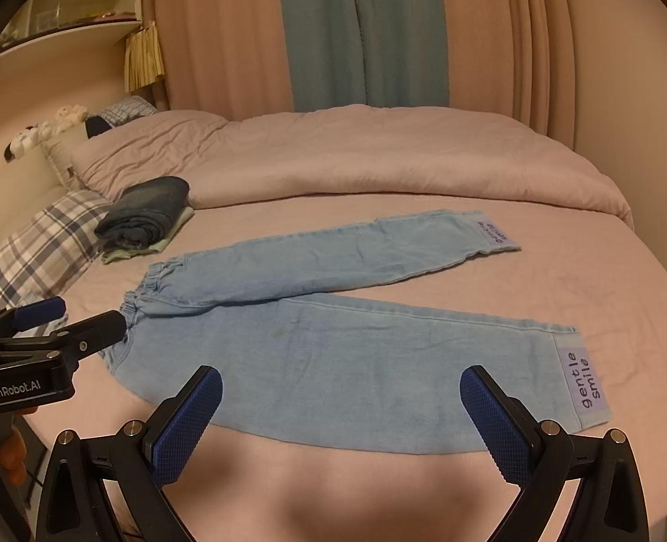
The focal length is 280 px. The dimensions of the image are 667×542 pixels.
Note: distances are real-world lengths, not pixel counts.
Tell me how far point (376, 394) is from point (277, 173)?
0.53m

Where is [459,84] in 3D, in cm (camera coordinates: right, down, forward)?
(54.2, -82.4, 98.1)

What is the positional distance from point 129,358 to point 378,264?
0.38m

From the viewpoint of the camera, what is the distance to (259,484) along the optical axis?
191 millimetres

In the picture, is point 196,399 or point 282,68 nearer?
point 196,399

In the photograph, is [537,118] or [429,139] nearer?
[429,139]

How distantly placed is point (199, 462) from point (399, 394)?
20.5cm

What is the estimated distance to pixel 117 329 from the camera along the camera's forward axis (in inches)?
4.71

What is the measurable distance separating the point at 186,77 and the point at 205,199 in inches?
42.04

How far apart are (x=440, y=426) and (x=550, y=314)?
219mm

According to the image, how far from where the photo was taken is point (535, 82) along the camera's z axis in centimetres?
83.5

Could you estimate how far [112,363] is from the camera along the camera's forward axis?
0.31 m

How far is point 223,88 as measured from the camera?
1.18 meters

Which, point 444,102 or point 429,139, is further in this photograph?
point 444,102

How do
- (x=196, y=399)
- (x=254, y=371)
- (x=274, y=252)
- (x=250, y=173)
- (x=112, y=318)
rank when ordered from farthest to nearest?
(x=250, y=173)
(x=274, y=252)
(x=254, y=371)
(x=112, y=318)
(x=196, y=399)

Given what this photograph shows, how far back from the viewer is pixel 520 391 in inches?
8.52

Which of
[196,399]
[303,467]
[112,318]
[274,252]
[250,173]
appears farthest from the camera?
[250,173]

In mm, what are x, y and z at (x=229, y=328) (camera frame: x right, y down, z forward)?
(-131, 71, 342)

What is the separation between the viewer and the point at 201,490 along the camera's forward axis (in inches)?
7.22

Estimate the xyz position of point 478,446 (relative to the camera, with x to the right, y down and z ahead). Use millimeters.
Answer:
(122, 148, 188)

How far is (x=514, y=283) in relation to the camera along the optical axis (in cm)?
34.5

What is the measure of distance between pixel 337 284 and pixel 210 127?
3.632 ft

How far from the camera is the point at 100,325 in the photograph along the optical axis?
0.11 m
